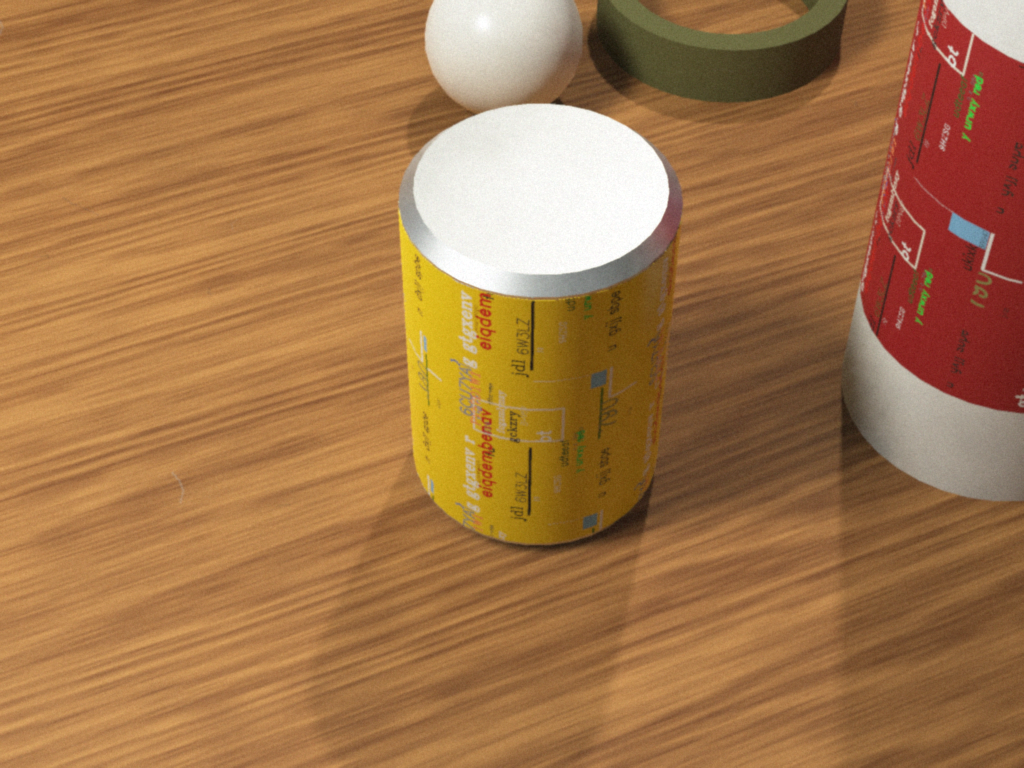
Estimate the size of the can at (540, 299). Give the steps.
Actual size ≈ 12.6 cm
Edges: (540, 104), (540, 544)
Size in pixels = 544 - 104 = 440 px
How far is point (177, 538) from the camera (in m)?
0.507
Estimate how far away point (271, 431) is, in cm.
53.5
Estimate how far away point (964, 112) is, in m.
0.431
